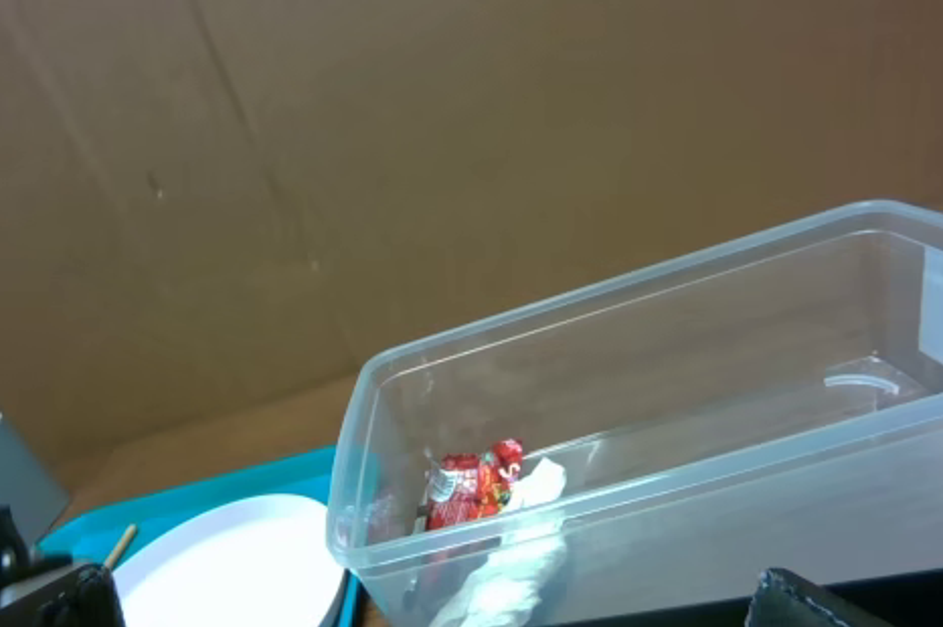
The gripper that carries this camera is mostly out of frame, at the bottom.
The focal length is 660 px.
How far does the white dish seen at x=231, y=585 sit to either side of the jaws in centimeters? Tell me briefly.
Approximately 12.9cm left.
Along the gripper's forward direction, how far do the fingertips have left to the white dish seen at x=231, y=585 in centimeters? Tell me briefly.
About 24.6cm along the axis.
